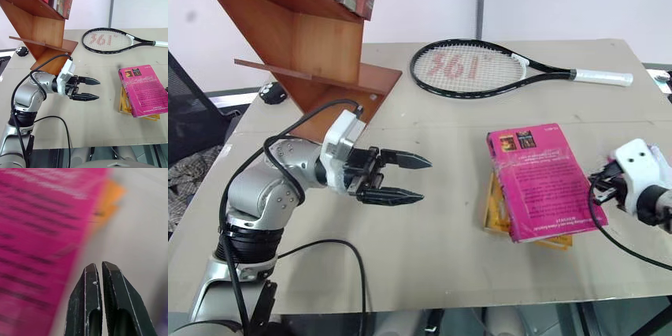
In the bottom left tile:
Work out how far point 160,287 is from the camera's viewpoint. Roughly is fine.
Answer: Roughly 6 inches.
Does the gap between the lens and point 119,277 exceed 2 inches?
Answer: Yes.
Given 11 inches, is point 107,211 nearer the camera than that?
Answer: Yes.
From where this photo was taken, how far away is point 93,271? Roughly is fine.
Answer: It's roughly 3 inches from the lens.
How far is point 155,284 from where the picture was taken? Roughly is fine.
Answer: Around 6 inches.
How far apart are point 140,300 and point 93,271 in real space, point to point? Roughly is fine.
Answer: I get 1 inch.
